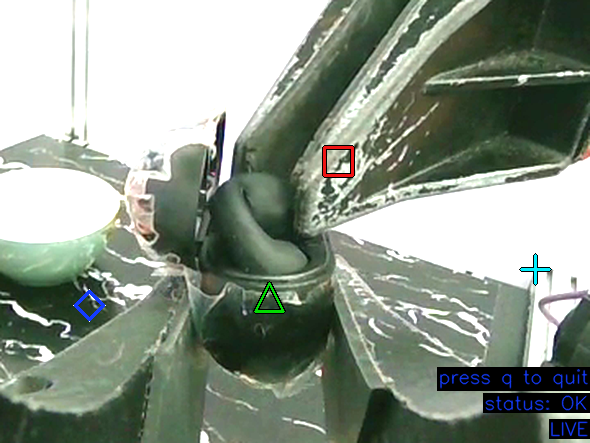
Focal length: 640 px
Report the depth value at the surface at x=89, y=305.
25.1 inches
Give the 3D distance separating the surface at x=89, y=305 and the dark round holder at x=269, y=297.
22.7 inches
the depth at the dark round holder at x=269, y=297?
4.0 inches
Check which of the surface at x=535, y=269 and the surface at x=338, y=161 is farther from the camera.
The surface at x=535, y=269
